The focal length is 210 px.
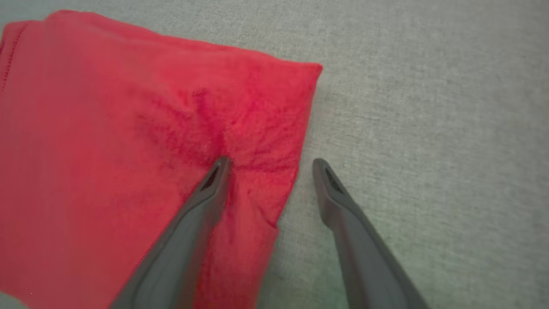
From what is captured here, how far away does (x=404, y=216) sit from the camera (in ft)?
0.310

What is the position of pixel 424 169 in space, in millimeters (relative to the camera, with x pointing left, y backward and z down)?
(-73, -101, 8)

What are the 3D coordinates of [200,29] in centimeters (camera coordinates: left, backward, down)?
(5.4, -15.1, -9.0)

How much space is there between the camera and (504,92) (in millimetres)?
113

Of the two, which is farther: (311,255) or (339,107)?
(339,107)

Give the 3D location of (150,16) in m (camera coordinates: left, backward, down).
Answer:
(0.100, -0.164, -0.111)

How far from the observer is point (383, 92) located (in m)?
0.118

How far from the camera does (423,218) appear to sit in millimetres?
94

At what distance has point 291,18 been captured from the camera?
14.8cm

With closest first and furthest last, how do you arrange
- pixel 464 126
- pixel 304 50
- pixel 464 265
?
pixel 464 265 < pixel 464 126 < pixel 304 50

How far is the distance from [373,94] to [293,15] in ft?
0.278

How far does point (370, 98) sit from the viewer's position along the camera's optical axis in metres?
0.118

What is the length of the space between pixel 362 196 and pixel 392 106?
0.054m

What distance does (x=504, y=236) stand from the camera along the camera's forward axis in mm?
88

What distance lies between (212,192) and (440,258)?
101 millimetres

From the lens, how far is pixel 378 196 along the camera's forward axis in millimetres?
99

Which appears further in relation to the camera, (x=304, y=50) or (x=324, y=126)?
(x=304, y=50)

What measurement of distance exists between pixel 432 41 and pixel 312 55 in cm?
7.9

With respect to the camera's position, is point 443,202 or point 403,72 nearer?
point 443,202

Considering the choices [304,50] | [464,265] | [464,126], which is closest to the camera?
[464,265]

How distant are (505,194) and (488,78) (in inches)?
2.76

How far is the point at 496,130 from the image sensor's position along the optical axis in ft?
0.345

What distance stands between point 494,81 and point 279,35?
0.437 ft
